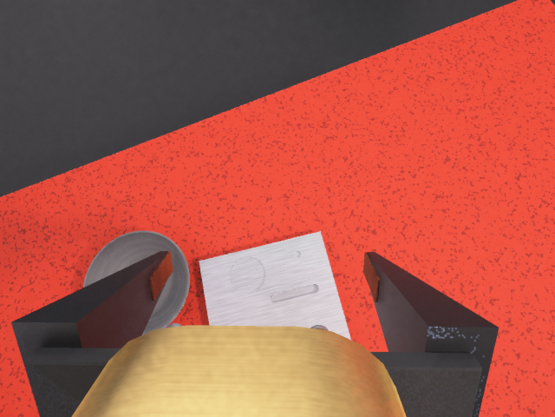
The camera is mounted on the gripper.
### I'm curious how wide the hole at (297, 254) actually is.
0.3 inches

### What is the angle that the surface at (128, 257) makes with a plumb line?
45 degrees

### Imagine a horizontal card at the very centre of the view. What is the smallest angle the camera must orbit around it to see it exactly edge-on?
72 degrees

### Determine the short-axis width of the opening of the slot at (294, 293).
0.4 inches

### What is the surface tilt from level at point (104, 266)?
56 degrees

